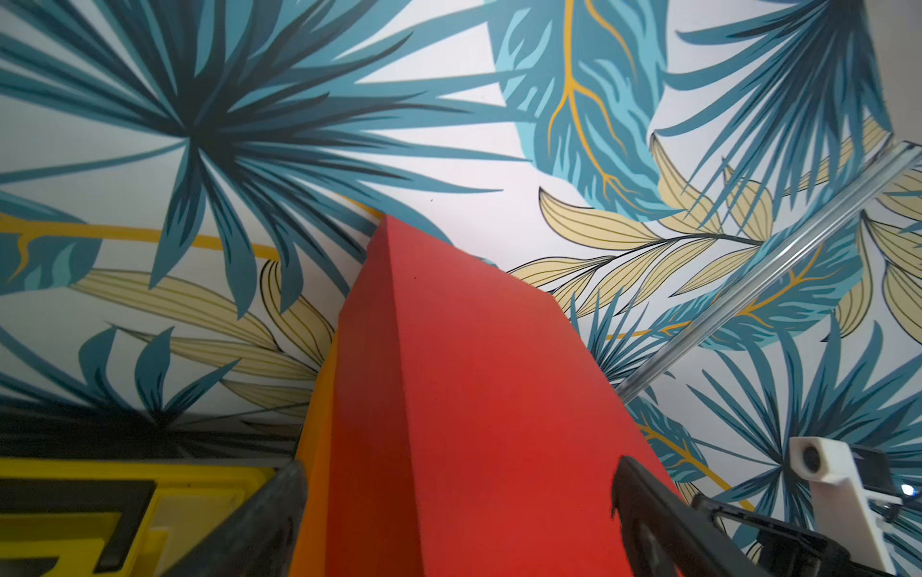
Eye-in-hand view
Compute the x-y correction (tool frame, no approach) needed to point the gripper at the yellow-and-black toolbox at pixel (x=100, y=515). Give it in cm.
33 cm to the left, 22 cm down.

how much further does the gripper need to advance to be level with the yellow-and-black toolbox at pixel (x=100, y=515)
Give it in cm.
11 cm.

